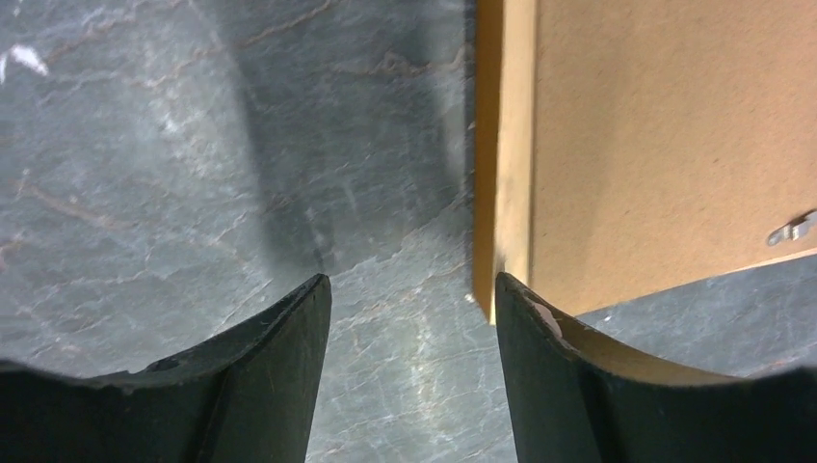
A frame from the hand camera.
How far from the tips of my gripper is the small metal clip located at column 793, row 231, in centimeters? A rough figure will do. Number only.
16
